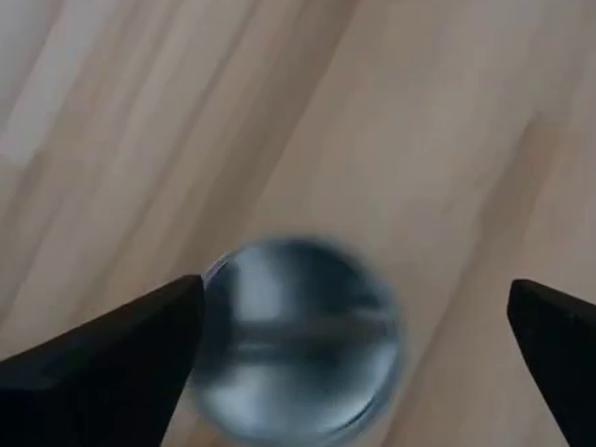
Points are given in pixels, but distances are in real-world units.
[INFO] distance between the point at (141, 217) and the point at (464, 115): 18cm.
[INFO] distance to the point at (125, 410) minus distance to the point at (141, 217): -16cm.
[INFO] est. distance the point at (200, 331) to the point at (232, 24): 19cm.
